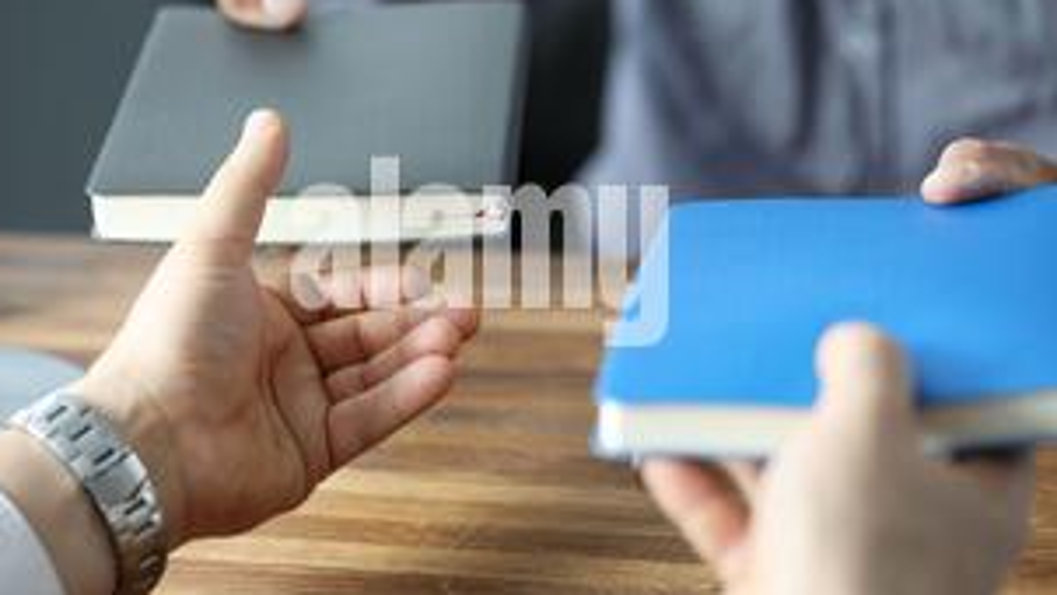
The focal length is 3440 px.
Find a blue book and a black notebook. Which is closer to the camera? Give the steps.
Blue book: at (908, 278), depth ~ 119.4 cm
Black notebook: at (344, 117), depth ~ 143.7 cm
Depths: 119.4 < 143.7
Closer: blue book
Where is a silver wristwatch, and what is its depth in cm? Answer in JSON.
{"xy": [106, 488], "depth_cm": 124.6}
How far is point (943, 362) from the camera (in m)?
1.137
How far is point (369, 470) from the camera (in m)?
1.368
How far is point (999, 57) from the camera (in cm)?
175.1
